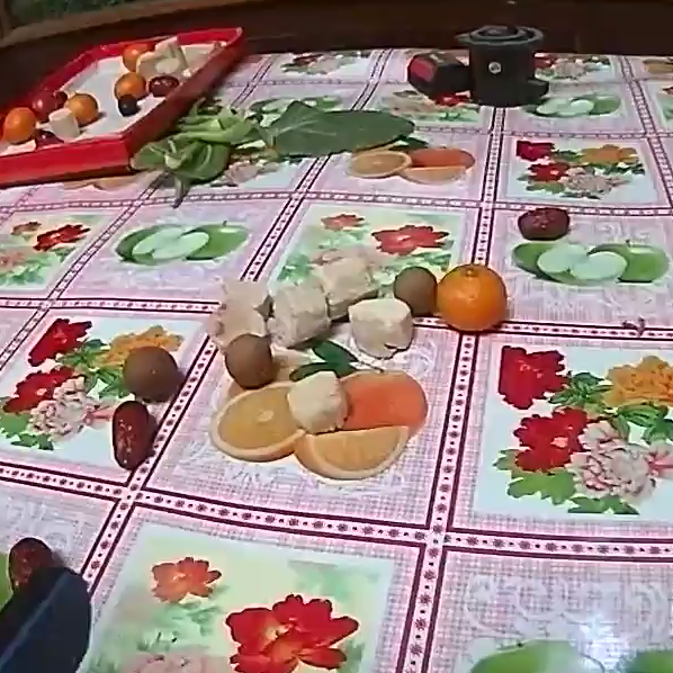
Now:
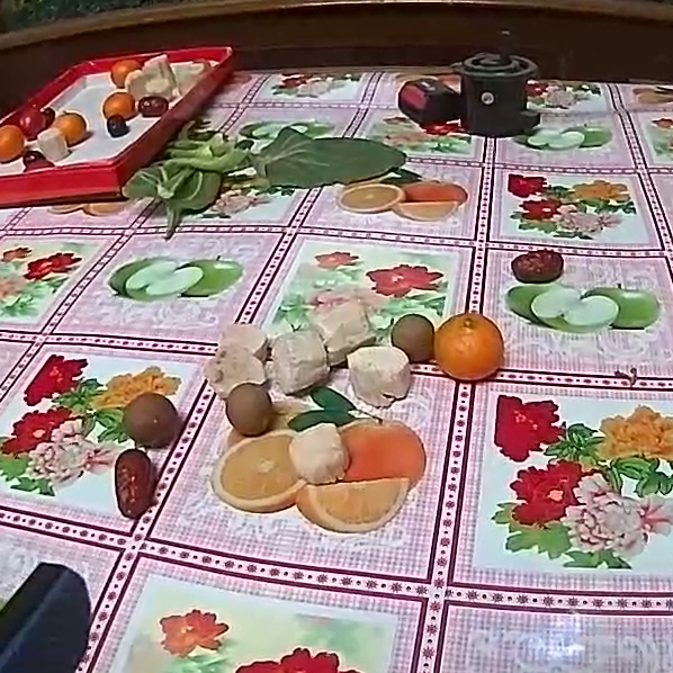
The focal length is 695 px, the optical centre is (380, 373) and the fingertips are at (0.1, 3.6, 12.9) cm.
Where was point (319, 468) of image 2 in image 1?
[317, 415]
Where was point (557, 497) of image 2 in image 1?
[562, 444]
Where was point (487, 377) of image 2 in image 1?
[491, 328]
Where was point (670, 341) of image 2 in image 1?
out of view
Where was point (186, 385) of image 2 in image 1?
[188, 342]
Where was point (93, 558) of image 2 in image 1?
[89, 509]
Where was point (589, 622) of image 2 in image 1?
[594, 569]
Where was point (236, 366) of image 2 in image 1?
[237, 319]
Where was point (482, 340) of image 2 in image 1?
[484, 289]
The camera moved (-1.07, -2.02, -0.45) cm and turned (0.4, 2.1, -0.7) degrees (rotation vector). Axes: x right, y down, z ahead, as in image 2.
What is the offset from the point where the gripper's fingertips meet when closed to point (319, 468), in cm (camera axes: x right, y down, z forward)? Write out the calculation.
Match in image 1: (317, 415)
Lens distortion: small
Corrected for the turn = (317, 415) rotated by (-0.4, -2.1, 0.7) degrees = (291, 419)
Parallax in y = 419 - 468 = -49 px
Pixels from centre = 419 - 373 = 46 px
Depth = (focal length * move down - pixels from centre * move ahead) / parallax = (695 * (-2.02) - 46 * (-0.45)) / (-49) = (-1403.9 - (-20.7)) / (-49) = -1383.2 / (-49) = 28.2 cm
Right of the camera = (x - centre x) * depth / focal length = (319 - 380) * 28.2 / 695 = -2.5 cm
Down from the camera = (y - centre y) * depth / focal length = (468 - 373) * 28.2 / 695 = 3.9 cm
Offset = (right, down, depth) - fingertips = (-2.5, 3.9, 28.2) - (0.1, 3.6, 12.9) = (-2.6, 0.3, 15.3) cm
Between the fingers? no
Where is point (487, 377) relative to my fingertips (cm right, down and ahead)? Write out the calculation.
Match in image 1: (491, 328)
Lens distortion: small
Corrected for the turn = (491, 328) rotated by (-0.4, -2.1, 0.7) degrees = (465, 334)
Parallax in y = 334 - 377 = -43 px
Pixels from centre = 334 - 373 = -39 px
Depth = (focal length * move down - pixels from centre * move ahead) / parallax = (695 * (-2.02) - (-39) * (-0.45)) / (-43) = (-1403.9 - 17.55) / (-43) = -1421.45 / (-43) = 33.1 cm
Right of the camera = (x - centre x) * depth / focal length = (487 - 380) * 33.1 / 695 = 5.1 cm
Down from the camera = (y - centre y) * depth / focal length = (377 - 373) * 33.1 / 695 = 0.2 cm
Offset = (right, down, depth) - fingertips = (5.1, 0.2, 33.1) - (0.1, 3.6, 12.9) = (5.0, -3.4, 20.2) cm
Between the fingers? no
